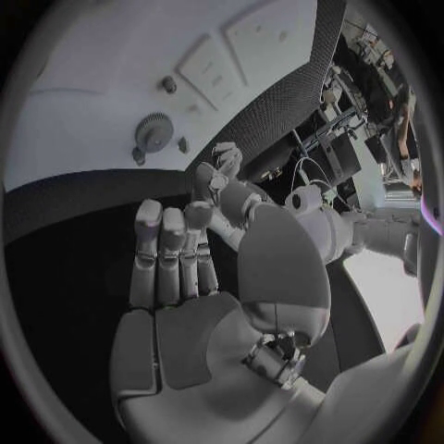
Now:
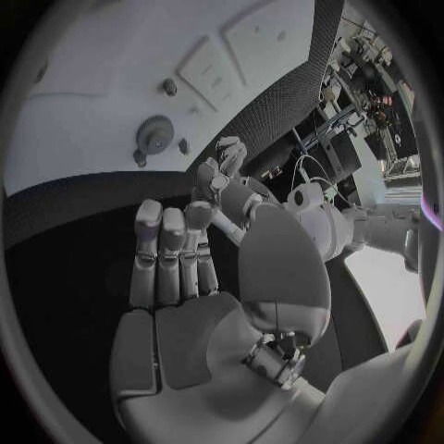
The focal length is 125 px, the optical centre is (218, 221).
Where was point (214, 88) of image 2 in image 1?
[214, 86]
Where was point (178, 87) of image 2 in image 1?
[178, 85]
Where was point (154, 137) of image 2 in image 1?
[153, 135]
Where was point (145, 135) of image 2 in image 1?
[144, 133]
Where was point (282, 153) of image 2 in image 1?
[282, 154]
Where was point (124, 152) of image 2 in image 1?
[122, 149]
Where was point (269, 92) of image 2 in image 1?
[270, 93]
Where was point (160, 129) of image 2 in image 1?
[159, 127]
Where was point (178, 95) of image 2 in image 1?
[177, 93]
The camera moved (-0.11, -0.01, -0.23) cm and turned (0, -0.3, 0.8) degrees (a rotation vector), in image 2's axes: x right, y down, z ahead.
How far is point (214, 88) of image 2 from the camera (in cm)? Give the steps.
In image 1: (214, 86)
Lens distortion: small
Without the rotation = (214, 86) rotated by (0, 0.3, -0.8) degrees = (213, 86)
Parallax in y = 86 - 88 = -2 px, too small to triangulate
Depth by eye ≈ 14.4 cm
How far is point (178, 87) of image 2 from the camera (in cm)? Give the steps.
In image 1: (178, 85)
Lens distortion: too large to triangulate
Depth by eye ≈ 12.0 cm
